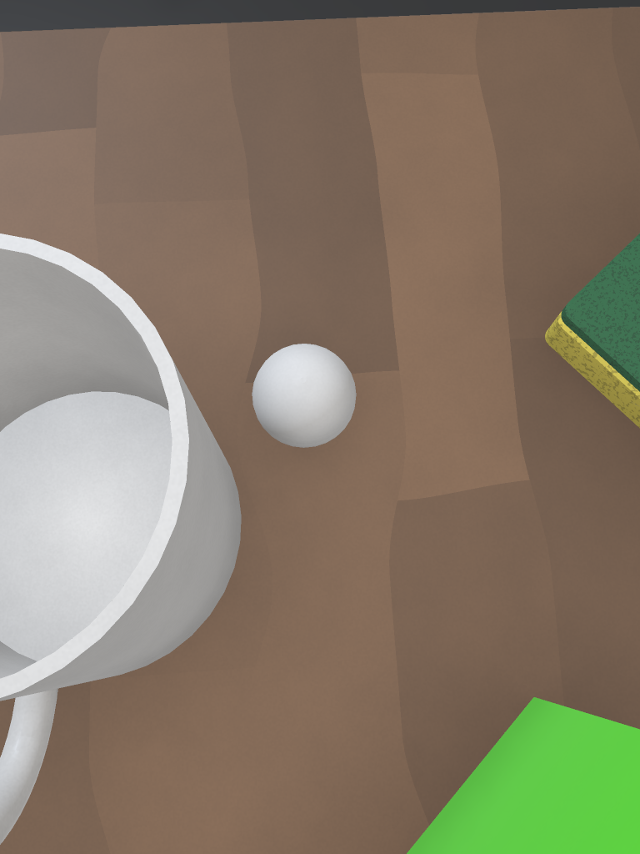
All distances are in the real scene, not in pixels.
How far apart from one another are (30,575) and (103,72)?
0.562 feet

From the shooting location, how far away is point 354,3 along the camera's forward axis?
1.135 m

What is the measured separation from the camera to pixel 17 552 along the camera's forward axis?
0.757ft

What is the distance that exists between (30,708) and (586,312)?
18.2cm

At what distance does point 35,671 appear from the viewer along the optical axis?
0.132m

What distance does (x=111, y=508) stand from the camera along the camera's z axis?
0.768 ft

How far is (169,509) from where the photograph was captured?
0.139 m

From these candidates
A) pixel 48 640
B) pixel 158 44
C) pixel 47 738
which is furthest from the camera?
pixel 158 44

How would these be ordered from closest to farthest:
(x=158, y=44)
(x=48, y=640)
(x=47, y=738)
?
1. (x=47, y=738)
2. (x=48, y=640)
3. (x=158, y=44)

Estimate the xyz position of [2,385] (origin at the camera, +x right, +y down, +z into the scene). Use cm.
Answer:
(-8.7, -1.1, 21.9)

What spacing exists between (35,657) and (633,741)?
0.157 meters

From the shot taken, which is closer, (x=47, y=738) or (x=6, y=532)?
(x=47, y=738)

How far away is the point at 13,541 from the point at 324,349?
10.6 cm

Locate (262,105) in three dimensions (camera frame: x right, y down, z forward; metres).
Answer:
(-0.020, -0.109, 0.272)

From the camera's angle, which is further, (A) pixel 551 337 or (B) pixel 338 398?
(A) pixel 551 337

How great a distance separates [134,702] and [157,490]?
0.060m

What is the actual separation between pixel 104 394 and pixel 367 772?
133 mm

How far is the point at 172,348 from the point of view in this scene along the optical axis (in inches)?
9.86

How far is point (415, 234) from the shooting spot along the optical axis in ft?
0.854

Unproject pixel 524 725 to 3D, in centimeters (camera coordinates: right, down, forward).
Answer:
(5.4, 7.9, 21.2)

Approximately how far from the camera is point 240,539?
0.236 meters

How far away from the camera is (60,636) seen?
0.225 meters
